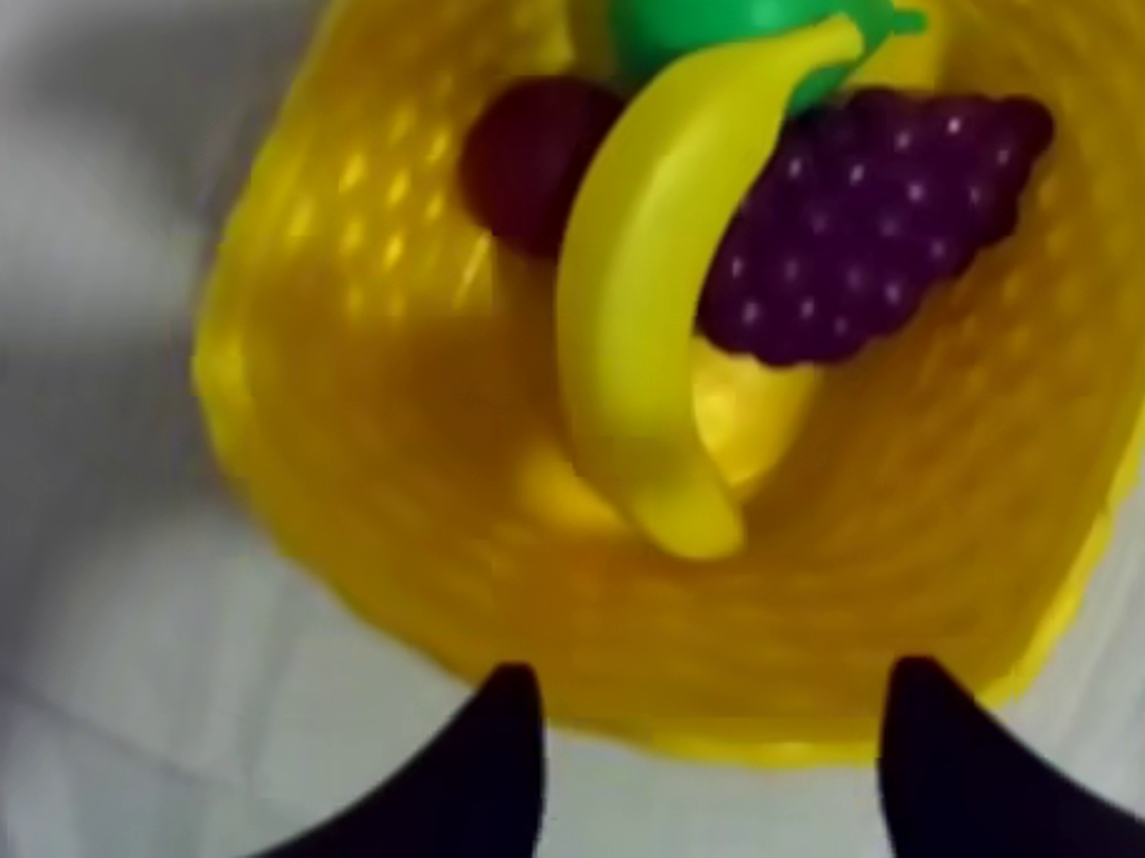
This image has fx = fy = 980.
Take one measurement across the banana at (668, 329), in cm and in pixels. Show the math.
Physical size ≈ 11.7 cm
Edges: (624, 512), (738, 44)
Size in the image = √((738 − 624)² + (512 − 44)²) = 482 px
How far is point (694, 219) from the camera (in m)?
0.216
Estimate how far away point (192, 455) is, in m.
0.281
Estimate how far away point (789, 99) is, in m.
0.230
